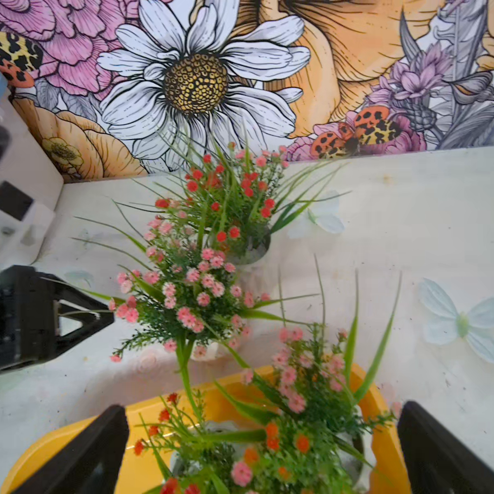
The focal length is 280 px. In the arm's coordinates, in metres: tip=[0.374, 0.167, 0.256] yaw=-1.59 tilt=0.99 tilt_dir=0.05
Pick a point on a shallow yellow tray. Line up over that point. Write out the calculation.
Shallow yellow tray: at (139, 476)
Spot straight below the gripper: (274, 423)
Error right in the image ≈ -0.155 m
Error up in the image ≈ -0.045 m
Image right, in the arm's axes = (cos(yaw), sin(yaw)) = (cos(-1.59), sin(-1.59)) = (-0.019, -1.000)
Image up, in the arm's axes = (-sin(yaw), cos(yaw)) = (1.000, -0.019)
Move = error right * image right + error up * image up = -0.155 * (-0.019, -1.000) + (-0.045) * (1.000, -0.019) = (-0.042, 0.156) m
Target = tip + move = (0.374, 0.167) + (-0.042, 0.156) = (0.332, 0.323) m
Distance to move = sqrt((-0.042)^2 + 0.156^2) = 0.162 m
Lined up to begin with (within 0.02 m)? 0.162 >= 0.02, so no
